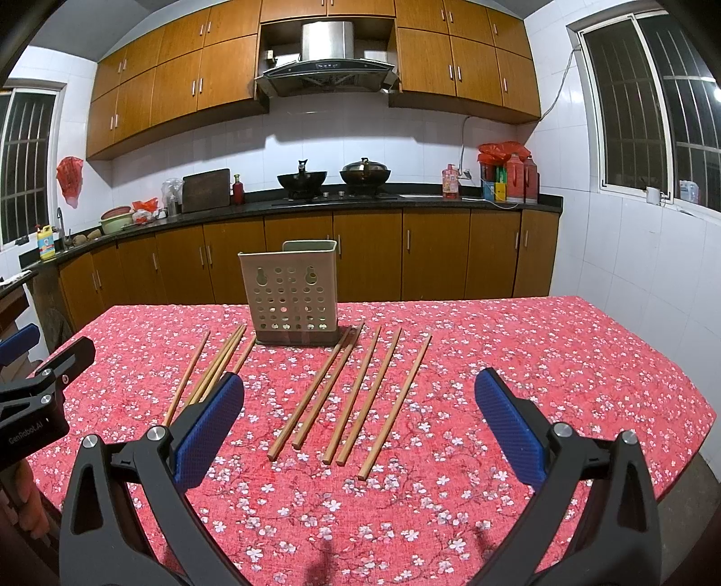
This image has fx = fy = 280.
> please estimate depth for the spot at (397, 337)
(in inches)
16.4 in from the camera.
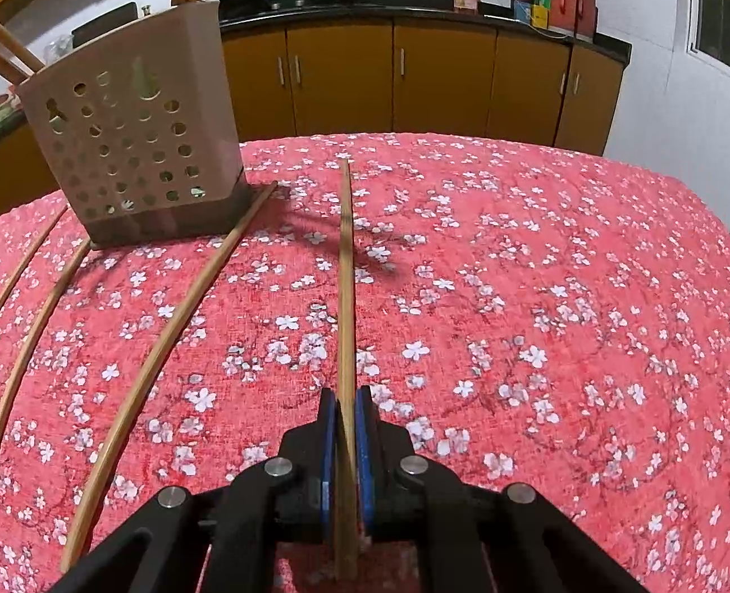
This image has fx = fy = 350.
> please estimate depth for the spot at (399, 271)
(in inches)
7.1 in from the camera.
